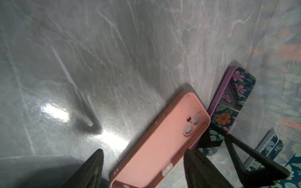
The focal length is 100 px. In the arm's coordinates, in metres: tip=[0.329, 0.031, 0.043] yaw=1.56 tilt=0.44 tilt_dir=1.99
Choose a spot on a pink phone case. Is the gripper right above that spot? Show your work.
Pink phone case: pixel (156, 146)
Where the gripper would land: (132, 133)
Error right in the image ≈ 0.033 m
Error up in the image ≈ -0.030 m
Image right, in the arm's axes = (cos(yaw), sin(yaw)) = (cos(1.56), sin(1.56)) = (0.011, 1.000)
Image up, in the arm's axes = (-sin(yaw), cos(yaw)) = (-1.000, 0.011)
Move = error right × image right + error up × image up = 0.033 × (0.011, 1.000) + (-0.030) × (-1.000, 0.011) = (0.030, 0.033) m
Target = tip + move = (0.329, 0.031) + (0.030, 0.033) = (0.359, 0.064) m
Distance to move = √(0.030² + 0.033²) = 0.045 m
Lined up (within 0.02 m)? 0.045 ≥ 0.02, so no
